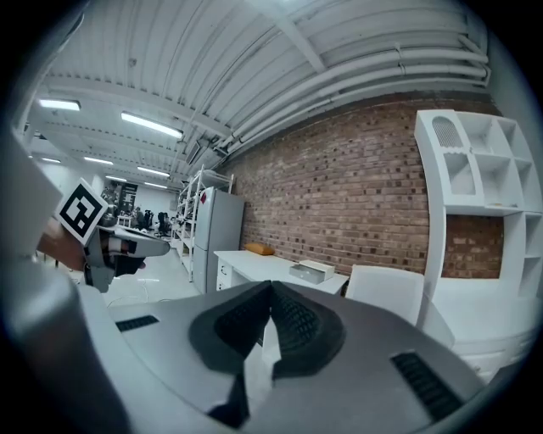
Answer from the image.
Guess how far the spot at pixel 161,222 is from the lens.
445 cm
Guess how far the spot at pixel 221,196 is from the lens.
167 cm
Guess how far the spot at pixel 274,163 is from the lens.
173 cm
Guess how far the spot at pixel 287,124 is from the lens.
162 cm
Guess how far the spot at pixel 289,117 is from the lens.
141 cm
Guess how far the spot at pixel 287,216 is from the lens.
145 cm
